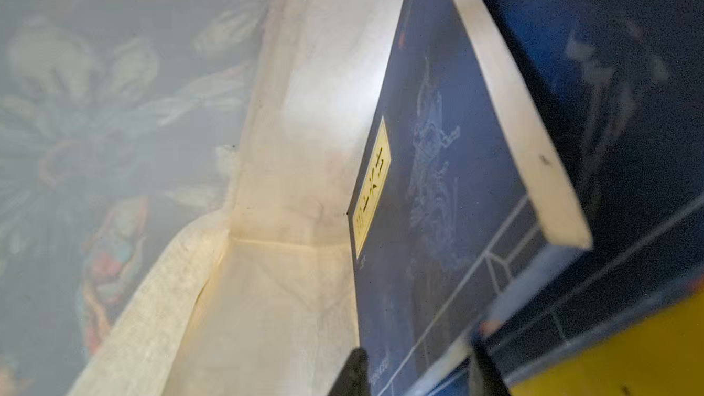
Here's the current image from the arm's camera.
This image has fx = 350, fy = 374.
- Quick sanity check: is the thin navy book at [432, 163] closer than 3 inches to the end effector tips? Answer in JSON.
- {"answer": true}
